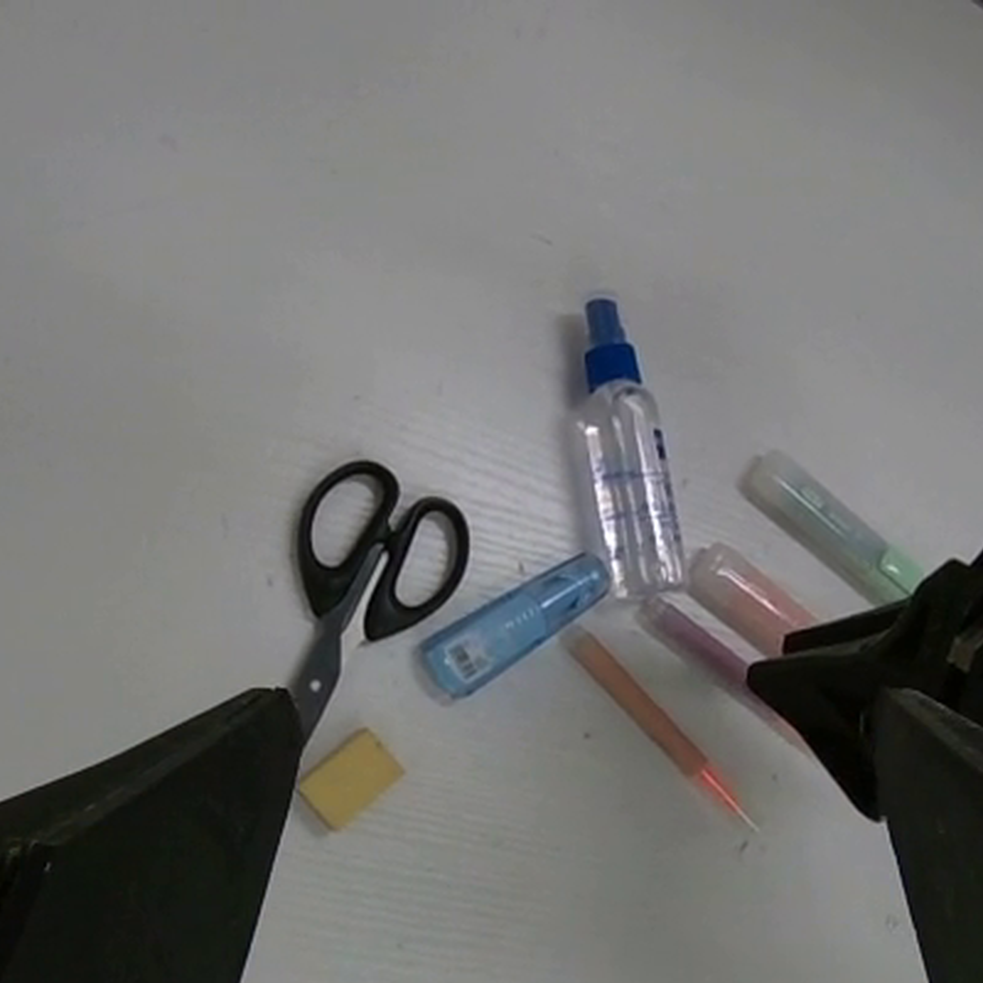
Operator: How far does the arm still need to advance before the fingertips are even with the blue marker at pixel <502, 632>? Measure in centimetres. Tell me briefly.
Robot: Close to 14.3 centimeters.
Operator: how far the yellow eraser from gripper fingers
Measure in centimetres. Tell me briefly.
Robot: My estimate: 21.5 centimeters.
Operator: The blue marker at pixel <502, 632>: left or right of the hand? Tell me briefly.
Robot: Left.
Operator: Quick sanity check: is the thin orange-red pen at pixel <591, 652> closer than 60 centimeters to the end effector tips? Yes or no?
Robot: Yes.
